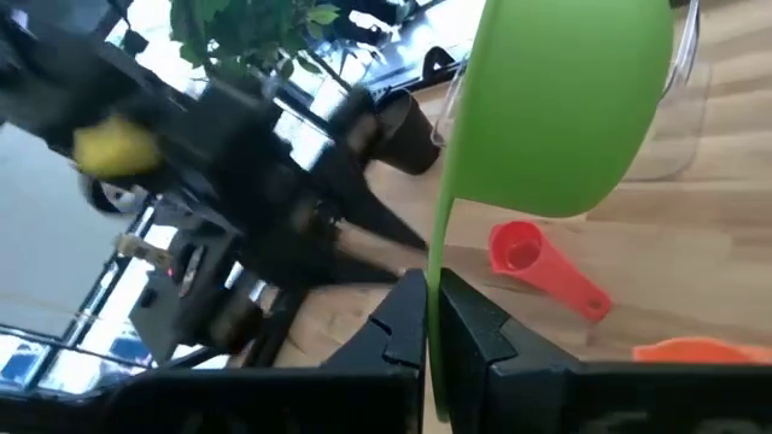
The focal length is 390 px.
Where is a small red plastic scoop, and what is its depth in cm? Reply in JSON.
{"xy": [526, 258], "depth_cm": 42.1}
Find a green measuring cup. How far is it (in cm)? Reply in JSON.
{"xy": [569, 60], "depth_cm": 9.0}
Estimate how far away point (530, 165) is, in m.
0.101
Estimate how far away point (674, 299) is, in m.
0.314
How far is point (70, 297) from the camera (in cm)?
253.5
